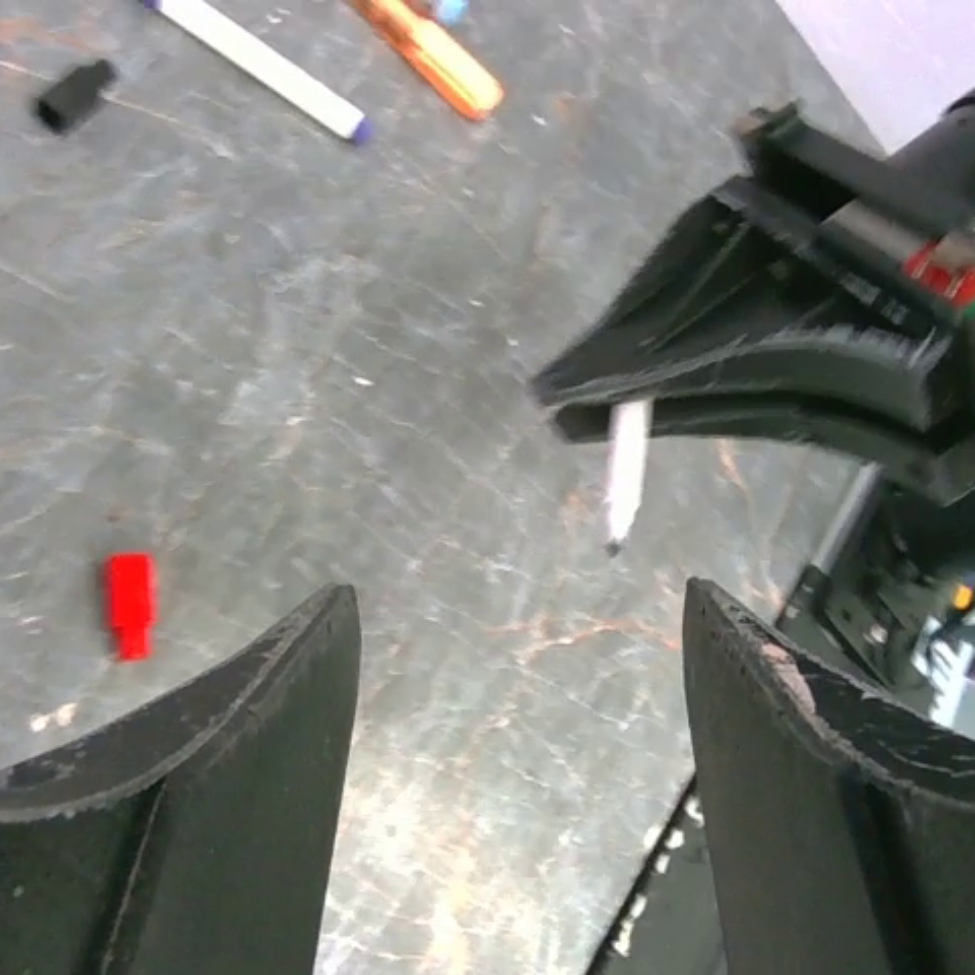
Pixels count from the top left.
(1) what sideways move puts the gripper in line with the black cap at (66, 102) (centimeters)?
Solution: 16cm to the left, more or less.
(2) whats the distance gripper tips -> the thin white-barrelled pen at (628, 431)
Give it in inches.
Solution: The thin white-barrelled pen at (628, 431) is 4in away.
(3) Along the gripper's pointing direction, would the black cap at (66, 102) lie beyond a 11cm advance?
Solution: Yes.
